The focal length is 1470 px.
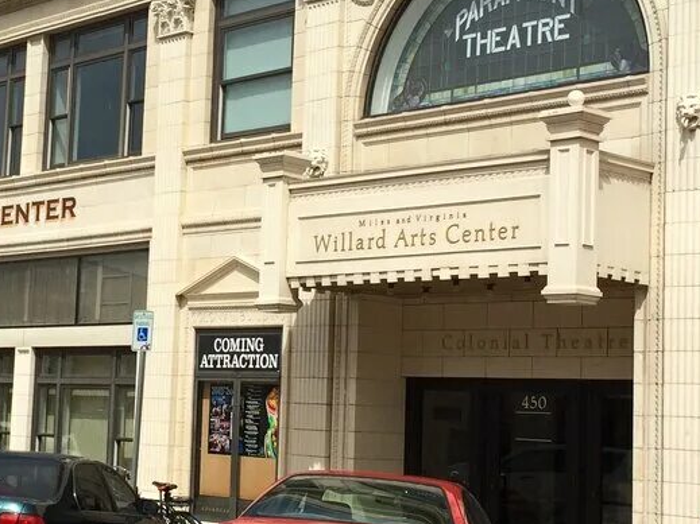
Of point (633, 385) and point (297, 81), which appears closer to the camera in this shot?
point (633, 385)

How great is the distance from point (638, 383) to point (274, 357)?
5193 millimetres

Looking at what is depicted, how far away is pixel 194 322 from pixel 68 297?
307 cm

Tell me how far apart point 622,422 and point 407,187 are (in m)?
3.48

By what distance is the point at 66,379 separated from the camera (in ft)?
72.6

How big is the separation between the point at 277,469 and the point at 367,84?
5.00 metres

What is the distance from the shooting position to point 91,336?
2164 cm

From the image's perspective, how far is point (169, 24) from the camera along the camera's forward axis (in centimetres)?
2088

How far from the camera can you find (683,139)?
50.3 feet

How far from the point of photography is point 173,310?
20132 mm

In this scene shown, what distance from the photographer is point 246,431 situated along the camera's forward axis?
758 inches

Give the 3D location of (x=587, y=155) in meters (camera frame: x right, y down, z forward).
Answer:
(2.23, -1.01, 14.39)

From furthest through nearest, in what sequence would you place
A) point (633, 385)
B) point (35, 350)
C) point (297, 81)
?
point (35, 350) > point (297, 81) > point (633, 385)

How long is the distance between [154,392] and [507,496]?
17.8ft

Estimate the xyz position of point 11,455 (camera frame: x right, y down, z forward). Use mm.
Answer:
(-2879, 1660, 12273)

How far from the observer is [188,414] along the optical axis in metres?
19.9

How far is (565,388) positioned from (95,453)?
788 centimetres

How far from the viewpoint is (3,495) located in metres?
11.4

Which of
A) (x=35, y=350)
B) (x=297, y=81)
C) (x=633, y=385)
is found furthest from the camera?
(x=35, y=350)

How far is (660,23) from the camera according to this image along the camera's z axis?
51.5ft

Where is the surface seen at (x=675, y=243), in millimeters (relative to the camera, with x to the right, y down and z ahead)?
(3210, -188, 15219)

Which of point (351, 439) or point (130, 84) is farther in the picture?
point (130, 84)

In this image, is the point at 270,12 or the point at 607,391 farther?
the point at 270,12
